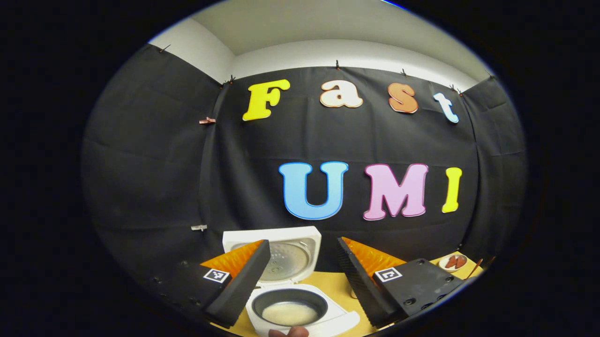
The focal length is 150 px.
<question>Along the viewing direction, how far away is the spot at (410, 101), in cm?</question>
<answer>I'd say 61.9cm.</answer>
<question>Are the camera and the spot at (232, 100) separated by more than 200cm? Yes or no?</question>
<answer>No.</answer>
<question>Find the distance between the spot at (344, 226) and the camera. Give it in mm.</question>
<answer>640mm.</answer>
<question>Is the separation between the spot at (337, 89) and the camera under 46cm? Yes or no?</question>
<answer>No.</answer>
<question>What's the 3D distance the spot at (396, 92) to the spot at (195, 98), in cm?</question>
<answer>It comes to 125.8cm.</answer>
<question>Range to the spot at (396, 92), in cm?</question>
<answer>Around 64.5cm.</answer>
